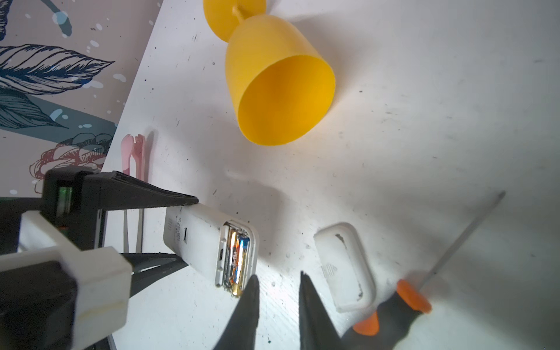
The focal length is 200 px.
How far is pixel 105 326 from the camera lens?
88 millimetres

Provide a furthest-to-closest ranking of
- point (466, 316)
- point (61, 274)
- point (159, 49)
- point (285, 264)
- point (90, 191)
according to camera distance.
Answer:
1. point (159, 49)
2. point (285, 264)
3. point (90, 191)
4. point (466, 316)
5. point (61, 274)

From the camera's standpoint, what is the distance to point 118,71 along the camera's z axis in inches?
20.33

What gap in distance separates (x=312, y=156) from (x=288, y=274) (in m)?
0.102

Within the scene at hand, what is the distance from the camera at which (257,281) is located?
0.293 ft

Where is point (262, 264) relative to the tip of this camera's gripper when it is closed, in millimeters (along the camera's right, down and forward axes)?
(-15, 34, 97)

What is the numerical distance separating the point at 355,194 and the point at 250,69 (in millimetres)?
117

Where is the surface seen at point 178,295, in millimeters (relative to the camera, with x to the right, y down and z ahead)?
(-129, 147, 250)

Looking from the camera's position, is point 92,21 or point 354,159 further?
point 92,21

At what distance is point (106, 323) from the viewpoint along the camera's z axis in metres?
0.088

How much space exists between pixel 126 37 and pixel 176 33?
0.711 feet

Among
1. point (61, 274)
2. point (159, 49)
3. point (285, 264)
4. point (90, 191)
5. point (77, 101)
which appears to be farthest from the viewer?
point (77, 101)

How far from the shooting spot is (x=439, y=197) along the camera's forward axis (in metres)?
0.129

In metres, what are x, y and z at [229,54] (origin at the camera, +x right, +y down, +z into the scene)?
(-0.040, -0.090, 0.161)

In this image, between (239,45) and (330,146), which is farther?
(330,146)

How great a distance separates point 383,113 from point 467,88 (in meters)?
0.051

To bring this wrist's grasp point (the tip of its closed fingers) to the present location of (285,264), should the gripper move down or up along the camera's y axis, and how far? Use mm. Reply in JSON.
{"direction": "down", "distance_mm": 29}

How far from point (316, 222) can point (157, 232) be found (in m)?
0.262

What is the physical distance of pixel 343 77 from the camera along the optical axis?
182mm

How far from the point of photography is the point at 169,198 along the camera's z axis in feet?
0.579

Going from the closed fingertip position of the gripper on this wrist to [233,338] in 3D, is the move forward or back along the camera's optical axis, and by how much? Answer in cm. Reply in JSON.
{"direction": "back", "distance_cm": 3.5}

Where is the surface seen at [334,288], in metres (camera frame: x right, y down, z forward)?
(0.041, 0.081, 0.145)

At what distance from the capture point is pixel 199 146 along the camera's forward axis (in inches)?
11.28

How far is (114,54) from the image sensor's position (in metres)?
0.501

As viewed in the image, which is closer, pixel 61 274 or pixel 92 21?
pixel 61 274

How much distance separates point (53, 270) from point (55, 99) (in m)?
0.596

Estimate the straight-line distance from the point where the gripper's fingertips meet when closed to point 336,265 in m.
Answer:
0.070
